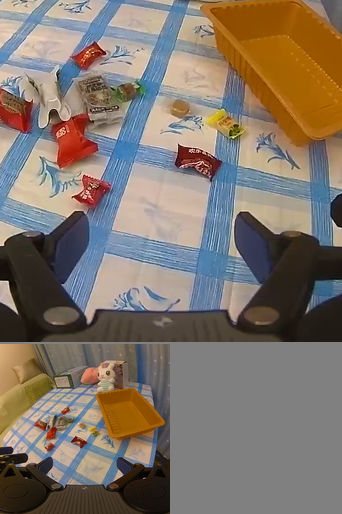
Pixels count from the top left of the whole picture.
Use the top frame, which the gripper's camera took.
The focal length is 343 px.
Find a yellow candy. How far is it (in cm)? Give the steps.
Pixel: (226, 123)
Opposite edges: (212, 115), (239, 138)
Span in pixels = sqrt((239 - 212)**2 + (138 - 115)**2) = 35 px
True span ~ 4.5 cm
Distance from the camera = focal length * true span / span in pixels = 343 * 4.5 / 35 = 44.1 cm
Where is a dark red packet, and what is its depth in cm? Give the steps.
Pixel: (197, 162)
Opposite edges: (176, 153), (219, 169)
Span in pixels = sqrt((219 - 176)**2 + (169 - 153)**2) = 46 px
True span ~ 5.1 cm
Distance from the camera = focal length * true span / span in pixels = 343 * 5.1 / 46 = 38.0 cm
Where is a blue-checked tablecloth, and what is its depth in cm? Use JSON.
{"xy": [153, 212], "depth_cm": 34.5}
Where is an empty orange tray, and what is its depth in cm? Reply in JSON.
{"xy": [301, 65], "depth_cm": 53.1}
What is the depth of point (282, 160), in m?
0.403
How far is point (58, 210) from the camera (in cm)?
33.3
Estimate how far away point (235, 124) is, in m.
0.419
